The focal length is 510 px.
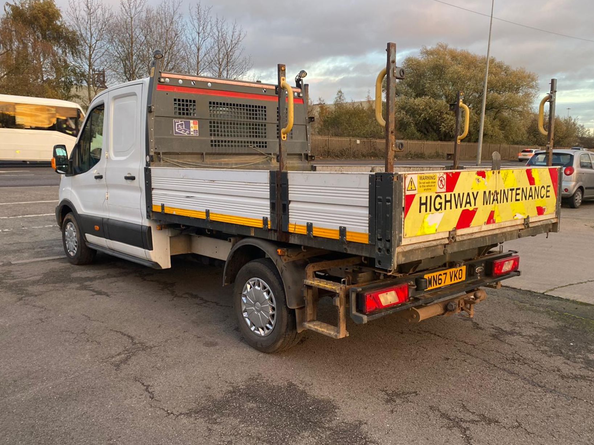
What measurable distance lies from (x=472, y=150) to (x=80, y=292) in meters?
49.3

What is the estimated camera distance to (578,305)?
5805mm

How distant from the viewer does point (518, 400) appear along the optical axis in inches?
140

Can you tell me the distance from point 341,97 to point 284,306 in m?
43.5

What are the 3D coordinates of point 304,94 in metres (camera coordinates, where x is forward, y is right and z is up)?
(6.85, 0.11, 1.72)

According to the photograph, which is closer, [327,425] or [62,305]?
[327,425]

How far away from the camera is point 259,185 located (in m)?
4.08

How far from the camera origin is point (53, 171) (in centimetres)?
2476

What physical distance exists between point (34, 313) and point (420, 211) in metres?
4.34

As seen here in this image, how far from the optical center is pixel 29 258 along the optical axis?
8197 millimetres

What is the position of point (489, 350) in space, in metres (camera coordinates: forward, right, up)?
(4.49, 1.71, -1.14)

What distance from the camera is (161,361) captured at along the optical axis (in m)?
4.23

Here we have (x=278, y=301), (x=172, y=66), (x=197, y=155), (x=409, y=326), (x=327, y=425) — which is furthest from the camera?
(x=172, y=66)

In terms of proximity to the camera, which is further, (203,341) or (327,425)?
(203,341)

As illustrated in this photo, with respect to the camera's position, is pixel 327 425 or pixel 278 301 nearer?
pixel 327 425

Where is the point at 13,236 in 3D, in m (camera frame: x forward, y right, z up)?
(9.97, -5.52, -0.27)

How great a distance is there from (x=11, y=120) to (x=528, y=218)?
26597mm

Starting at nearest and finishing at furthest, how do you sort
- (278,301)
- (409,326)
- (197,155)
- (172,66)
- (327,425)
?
1. (327,425)
2. (278,301)
3. (409,326)
4. (197,155)
5. (172,66)

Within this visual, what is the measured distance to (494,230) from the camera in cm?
400

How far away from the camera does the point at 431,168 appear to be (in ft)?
18.0

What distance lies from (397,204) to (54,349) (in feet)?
10.8

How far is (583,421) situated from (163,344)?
336 centimetres

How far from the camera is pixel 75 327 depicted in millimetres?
5063
